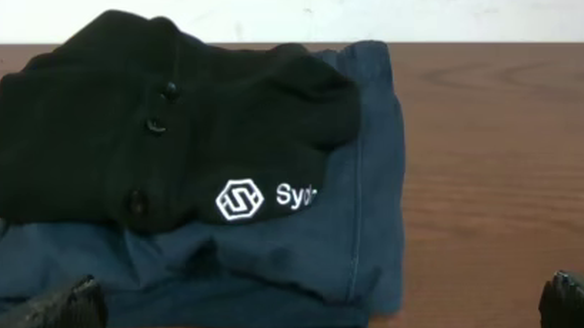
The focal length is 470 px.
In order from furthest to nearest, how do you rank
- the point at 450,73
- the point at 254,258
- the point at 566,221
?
1. the point at 450,73
2. the point at 566,221
3. the point at 254,258

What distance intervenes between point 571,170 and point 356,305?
0.261 metres

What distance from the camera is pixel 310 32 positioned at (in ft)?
1.953

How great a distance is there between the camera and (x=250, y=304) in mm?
259

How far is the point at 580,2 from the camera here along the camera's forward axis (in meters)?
0.567

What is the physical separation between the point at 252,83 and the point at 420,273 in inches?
6.51

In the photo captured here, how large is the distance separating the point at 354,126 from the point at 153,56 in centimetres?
14.1

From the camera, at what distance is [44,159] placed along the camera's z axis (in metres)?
0.251

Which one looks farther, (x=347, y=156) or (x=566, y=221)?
(x=566, y=221)

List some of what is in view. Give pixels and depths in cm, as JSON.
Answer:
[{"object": "white logo", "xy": [240, 200], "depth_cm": 24.4}]

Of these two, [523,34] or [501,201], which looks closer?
[501,201]

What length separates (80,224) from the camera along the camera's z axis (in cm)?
26.1

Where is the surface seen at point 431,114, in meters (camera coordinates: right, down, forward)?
(0.142, -0.050, 0.459)

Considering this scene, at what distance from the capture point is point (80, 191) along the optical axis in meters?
0.246

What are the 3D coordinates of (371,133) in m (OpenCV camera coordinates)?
(0.055, -0.021, 0.316)

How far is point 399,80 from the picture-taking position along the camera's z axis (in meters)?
0.519

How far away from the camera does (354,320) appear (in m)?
0.252

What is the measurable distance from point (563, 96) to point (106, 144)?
1.526 feet
